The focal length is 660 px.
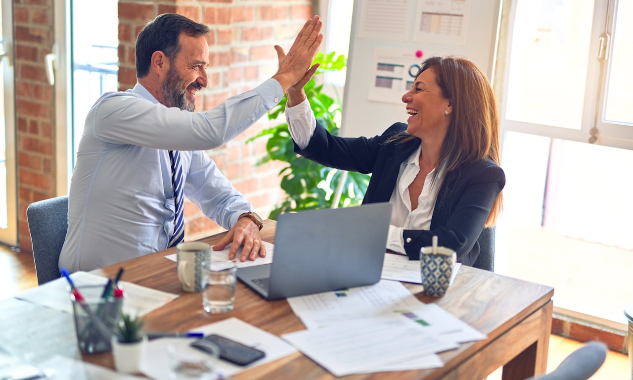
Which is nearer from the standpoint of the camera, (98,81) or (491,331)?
(491,331)

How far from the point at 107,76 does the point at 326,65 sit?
1199 millimetres

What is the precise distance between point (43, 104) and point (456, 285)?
2.80 metres

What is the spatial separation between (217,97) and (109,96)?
1272 millimetres

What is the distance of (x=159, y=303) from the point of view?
1360mm

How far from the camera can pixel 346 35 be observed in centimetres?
373

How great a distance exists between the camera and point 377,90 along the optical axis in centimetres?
298

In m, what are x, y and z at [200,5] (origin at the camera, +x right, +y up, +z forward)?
(-0.53, 0.84, 3.00)

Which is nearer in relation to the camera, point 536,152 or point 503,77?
point 503,77

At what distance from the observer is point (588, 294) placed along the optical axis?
324 centimetres

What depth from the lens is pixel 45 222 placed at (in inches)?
74.0

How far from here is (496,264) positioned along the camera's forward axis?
3.07 meters

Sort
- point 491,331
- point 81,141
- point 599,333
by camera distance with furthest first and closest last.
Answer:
1. point 599,333
2. point 81,141
3. point 491,331

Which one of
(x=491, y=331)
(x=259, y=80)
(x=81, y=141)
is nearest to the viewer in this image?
(x=491, y=331)

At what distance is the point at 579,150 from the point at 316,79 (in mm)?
1567

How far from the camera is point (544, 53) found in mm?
3066

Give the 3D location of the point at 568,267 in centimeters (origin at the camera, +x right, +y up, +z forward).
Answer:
(136, -42, 355)

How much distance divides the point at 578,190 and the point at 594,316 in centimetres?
93

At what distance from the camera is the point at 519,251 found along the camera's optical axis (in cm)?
381

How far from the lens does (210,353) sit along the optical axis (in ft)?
3.74

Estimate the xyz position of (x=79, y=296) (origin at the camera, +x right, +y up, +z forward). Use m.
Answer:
(-0.42, -0.19, 1.16)

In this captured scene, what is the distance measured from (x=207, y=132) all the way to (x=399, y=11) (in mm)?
1404

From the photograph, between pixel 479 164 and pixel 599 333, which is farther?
pixel 599 333
